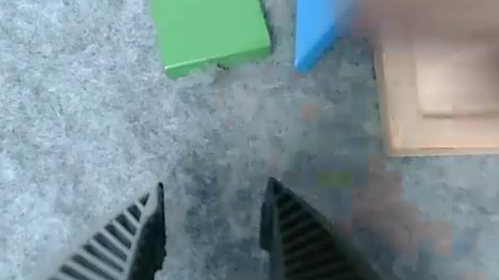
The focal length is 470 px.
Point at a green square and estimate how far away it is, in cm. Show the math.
Location: (207, 6)
Opposite edges: (156, 28), (260, 5)
Span in the image = √((260 - 156)² + (28 - 5)²) = 107 px
Real span ≈ 3.5 cm
Distance = focal length × real span / span in the image = 470 × 3.5 / 107 = 15.4 cm
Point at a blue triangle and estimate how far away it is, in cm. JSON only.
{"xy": [320, 1], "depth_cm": 14.9}
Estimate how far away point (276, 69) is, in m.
0.158
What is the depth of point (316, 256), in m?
0.101
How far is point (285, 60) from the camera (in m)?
0.158
